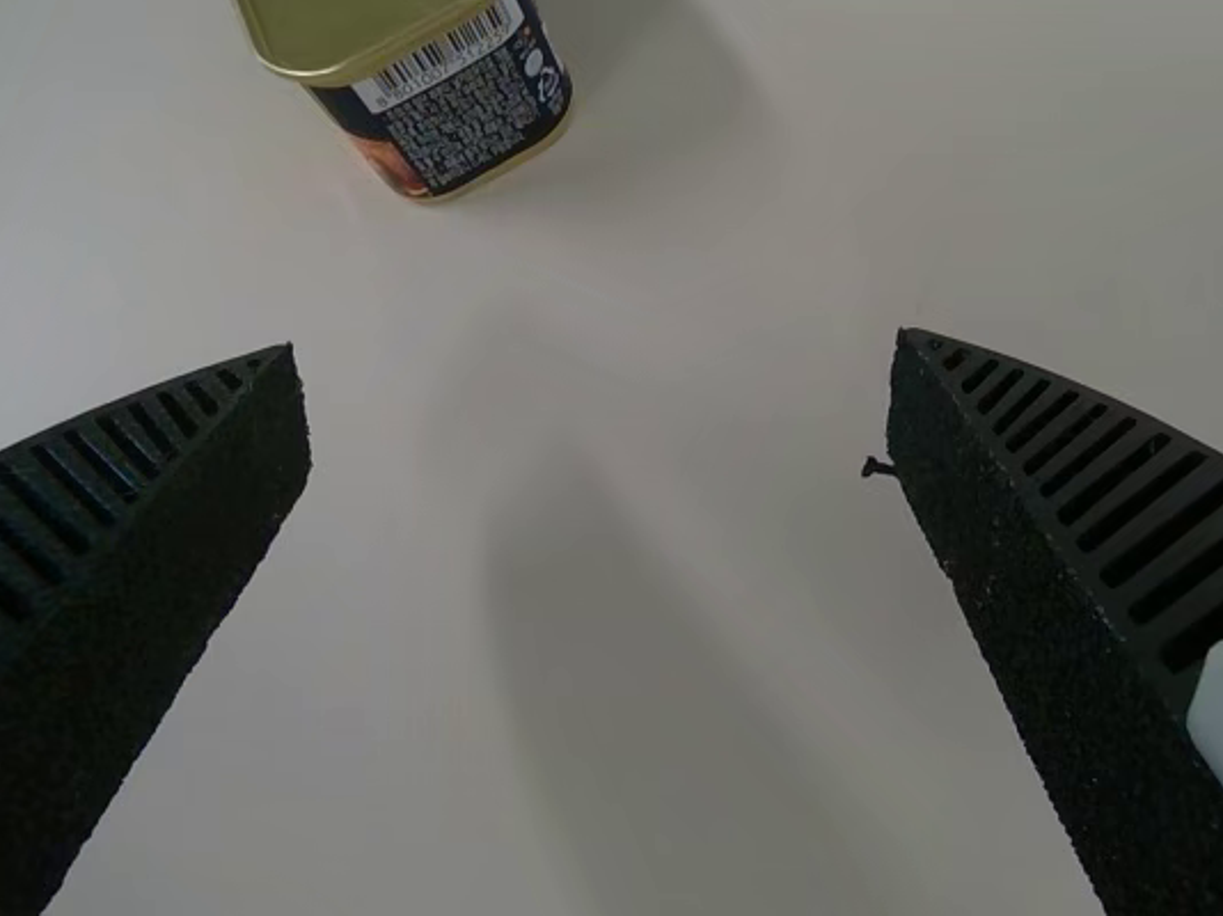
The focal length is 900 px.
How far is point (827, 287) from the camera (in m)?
0.18
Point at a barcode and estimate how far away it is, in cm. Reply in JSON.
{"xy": [484, 33], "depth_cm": 17.7}
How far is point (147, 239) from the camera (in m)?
0.23
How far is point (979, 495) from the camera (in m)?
0.10
